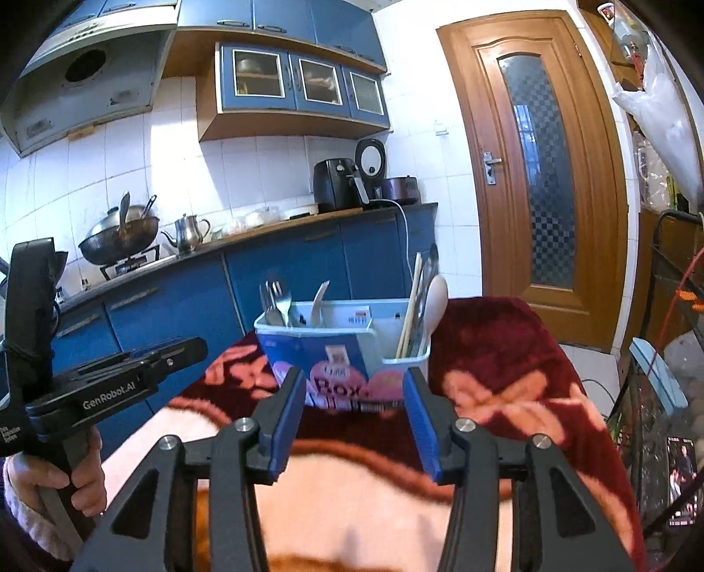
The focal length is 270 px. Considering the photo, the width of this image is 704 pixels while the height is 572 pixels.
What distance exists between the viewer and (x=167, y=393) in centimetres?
62.8

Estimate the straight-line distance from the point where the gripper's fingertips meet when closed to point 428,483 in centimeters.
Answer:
14.0

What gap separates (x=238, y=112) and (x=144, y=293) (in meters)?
0.796

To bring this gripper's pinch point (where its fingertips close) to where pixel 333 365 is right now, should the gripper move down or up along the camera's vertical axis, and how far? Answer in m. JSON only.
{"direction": "down", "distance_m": 0.023}

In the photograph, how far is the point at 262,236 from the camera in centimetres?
79.2

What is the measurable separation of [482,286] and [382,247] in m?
0.692

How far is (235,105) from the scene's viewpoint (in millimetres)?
783

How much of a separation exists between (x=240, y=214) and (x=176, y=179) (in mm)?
388

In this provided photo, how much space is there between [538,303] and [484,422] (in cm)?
134.5

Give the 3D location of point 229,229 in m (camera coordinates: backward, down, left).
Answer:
(-1.013, -0.320, 0.517)

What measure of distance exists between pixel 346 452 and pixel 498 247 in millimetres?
1418

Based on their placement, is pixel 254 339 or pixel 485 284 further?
pixel 485 284

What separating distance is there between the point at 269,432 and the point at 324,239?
3.103 ft

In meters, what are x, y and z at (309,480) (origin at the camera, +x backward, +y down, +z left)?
(-0.206, 0.159, 0.040)

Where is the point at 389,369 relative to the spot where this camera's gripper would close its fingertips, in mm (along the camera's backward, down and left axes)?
(-129, 27, -35)

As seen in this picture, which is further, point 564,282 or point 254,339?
point 564,282

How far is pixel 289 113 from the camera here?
979mm

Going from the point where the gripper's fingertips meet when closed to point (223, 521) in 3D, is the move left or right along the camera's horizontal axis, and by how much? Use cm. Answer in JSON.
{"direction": "left", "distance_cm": 2.9}

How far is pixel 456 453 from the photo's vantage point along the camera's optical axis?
68 millimetres

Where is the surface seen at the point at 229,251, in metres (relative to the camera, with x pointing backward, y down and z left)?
(-0.727, -0.158, 0.362)

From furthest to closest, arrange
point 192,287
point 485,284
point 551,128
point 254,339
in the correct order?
1. point 485,284
2. point 551,128
3. point 192,287
4. point 254,339

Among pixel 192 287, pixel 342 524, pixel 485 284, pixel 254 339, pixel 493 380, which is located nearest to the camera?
pixel 342 524

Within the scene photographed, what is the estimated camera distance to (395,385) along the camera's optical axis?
0.876 feet

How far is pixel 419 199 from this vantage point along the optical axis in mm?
1509

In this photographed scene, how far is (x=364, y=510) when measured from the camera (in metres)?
0.170

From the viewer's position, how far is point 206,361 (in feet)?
2.343

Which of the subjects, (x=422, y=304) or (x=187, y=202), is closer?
(x=422, y=304)
